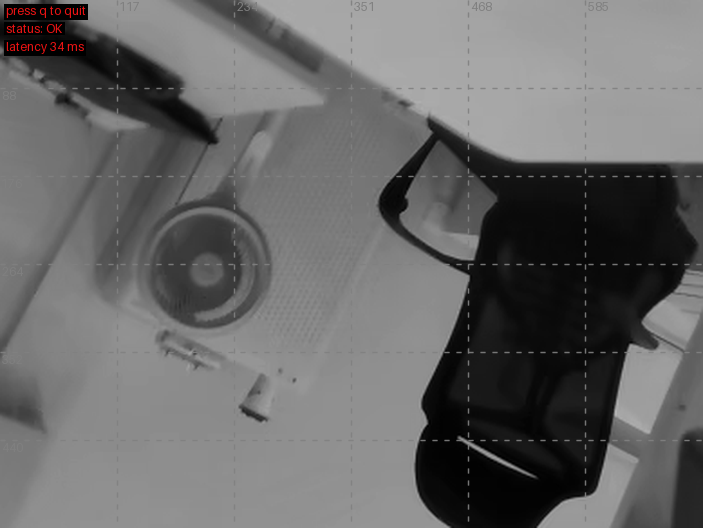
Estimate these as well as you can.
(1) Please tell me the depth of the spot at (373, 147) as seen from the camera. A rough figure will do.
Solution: 222 cm.
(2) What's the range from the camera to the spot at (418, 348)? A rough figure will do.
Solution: 245 cm.
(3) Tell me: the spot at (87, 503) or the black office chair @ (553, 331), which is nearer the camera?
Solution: The black office chair @ (553, 331).
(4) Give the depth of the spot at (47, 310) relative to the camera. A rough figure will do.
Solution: 222 cm.
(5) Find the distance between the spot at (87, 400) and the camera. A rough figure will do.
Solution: 226 cm.
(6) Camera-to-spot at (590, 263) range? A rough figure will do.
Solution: 186 cm.
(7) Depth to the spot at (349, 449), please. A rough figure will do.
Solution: 243 cm.
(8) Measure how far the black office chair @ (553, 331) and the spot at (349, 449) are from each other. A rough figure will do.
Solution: 68 cm.
